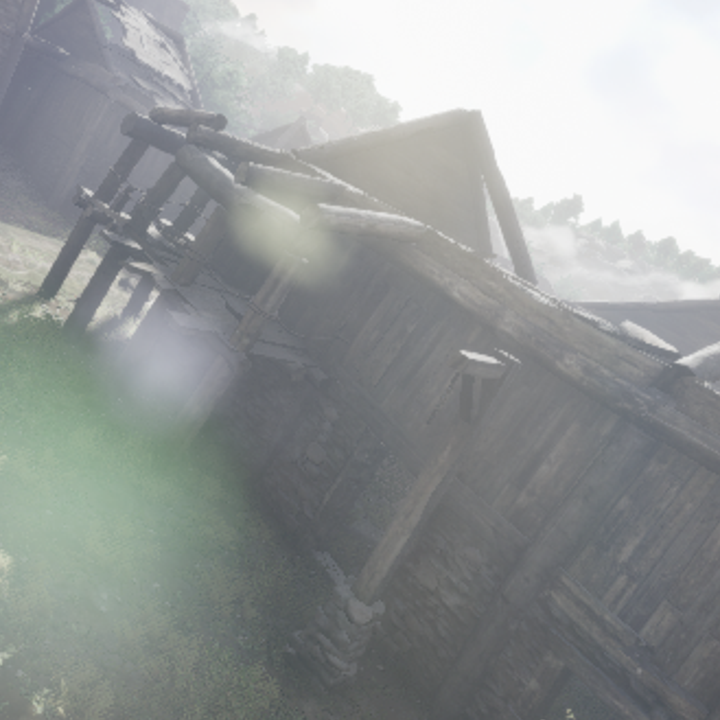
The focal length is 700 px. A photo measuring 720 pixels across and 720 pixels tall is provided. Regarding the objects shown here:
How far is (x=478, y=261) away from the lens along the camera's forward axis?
11.7m

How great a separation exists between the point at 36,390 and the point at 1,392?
50.1 inches

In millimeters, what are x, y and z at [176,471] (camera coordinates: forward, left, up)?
(12317, 3293, -1948)

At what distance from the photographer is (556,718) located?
12213 millimetres

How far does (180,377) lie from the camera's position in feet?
50.4

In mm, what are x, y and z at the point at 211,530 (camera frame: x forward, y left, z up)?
(10978, 2356, -2609)

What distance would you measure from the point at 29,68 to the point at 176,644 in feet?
90.7

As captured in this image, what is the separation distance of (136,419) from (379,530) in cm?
547

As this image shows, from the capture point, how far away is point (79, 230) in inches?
620

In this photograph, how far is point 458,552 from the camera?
10.8 m

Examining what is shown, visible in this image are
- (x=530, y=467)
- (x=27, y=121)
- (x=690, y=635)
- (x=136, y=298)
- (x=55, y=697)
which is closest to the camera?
(x=55, y=697)

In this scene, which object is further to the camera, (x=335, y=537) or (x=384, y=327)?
(x=335, y=537)

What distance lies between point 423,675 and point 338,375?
4.76 metres

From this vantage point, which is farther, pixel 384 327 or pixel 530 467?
pixel 384 327

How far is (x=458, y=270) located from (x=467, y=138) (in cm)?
831

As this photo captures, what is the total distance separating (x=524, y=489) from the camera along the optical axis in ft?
34.4

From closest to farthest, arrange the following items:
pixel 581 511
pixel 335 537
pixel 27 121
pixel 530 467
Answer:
pixel 581 511, pixel 530 467, pixel 335 537, pixel 27 121

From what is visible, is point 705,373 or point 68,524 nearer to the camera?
point 68,524

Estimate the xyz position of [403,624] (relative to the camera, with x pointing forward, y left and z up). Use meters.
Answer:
(11.09, -0.53, -3.82)

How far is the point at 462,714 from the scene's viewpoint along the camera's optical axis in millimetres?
10331

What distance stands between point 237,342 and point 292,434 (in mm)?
2576

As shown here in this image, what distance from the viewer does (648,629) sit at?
9357mm

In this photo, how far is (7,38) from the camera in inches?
873
